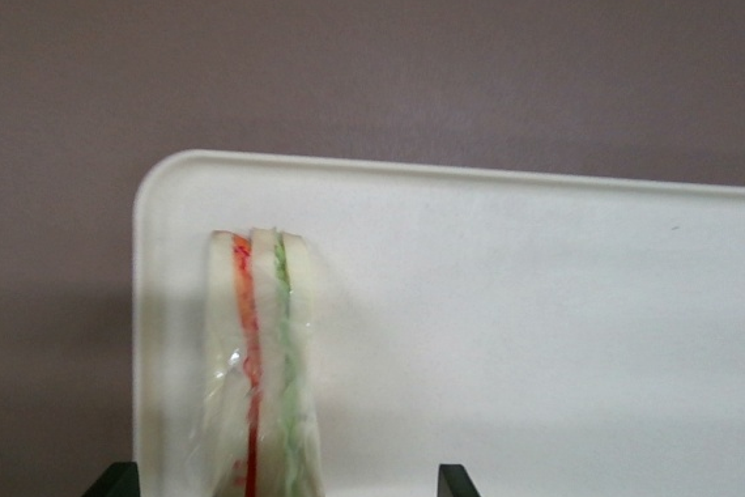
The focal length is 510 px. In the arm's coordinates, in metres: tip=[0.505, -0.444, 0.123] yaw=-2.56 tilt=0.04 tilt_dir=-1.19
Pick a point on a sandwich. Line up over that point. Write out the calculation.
Sandwich: pixel (263, 387)
Spot straight below the gripper: (300, 415)
Offset right in the image ≈ -0.015 m
Offset up in the image ≈ 0.011 m
Image right, in the arm's axes = (cos(yaw), sin(yaw)) = (cos(-2.56), sin(-2.56)) = (-0.836, -0.549)
Image up, in the arm's axes = (-sin(yaw), cos(yaw)) = (0.549, -0.836)
Move = offset right × image right + offset up × image up = -0.015 × (-0.836, -0.549) + 0.011 × (0.549, -0.836) = (0.019, -0.001) m
Goal = tip + move = (0.505, -0.444) + (0.019, -0.001) = (0.524, -0.445) m
Distance to move = √(0.019² + (-0.001)²) = 0.019 m
Already lined up (within 0.02 m)? 0.019 < 0.02, so yes
